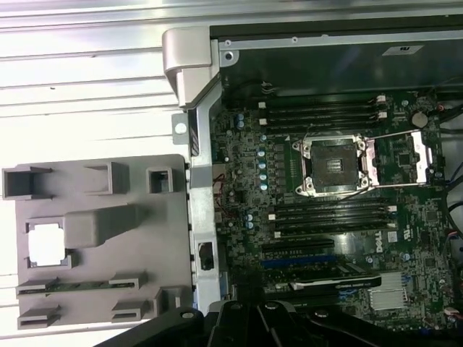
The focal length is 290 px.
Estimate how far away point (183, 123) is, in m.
0.38
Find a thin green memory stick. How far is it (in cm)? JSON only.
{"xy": [80, 285], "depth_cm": 35.2}
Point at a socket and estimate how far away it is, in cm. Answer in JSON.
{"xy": [334, 165], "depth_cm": 35.8}
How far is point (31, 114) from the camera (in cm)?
37.4
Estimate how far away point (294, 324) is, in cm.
9.8
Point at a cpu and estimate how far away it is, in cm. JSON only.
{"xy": [48, 242], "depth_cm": 34.7}
